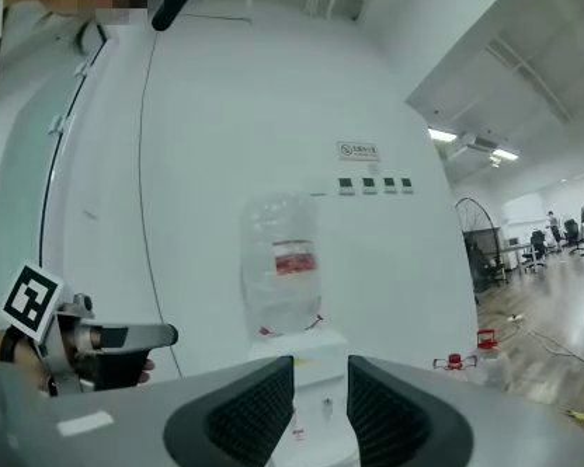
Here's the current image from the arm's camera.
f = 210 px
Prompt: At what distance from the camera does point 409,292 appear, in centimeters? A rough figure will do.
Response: Approximately 93 cm.

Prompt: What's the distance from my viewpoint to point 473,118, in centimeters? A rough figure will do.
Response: Roughly 258 cm.

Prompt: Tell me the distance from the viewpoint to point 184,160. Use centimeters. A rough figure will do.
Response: It's 91 cm away.

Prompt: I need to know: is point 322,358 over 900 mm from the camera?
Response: no

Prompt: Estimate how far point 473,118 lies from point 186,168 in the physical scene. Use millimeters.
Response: 4188 mm or so.

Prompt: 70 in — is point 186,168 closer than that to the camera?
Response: yes

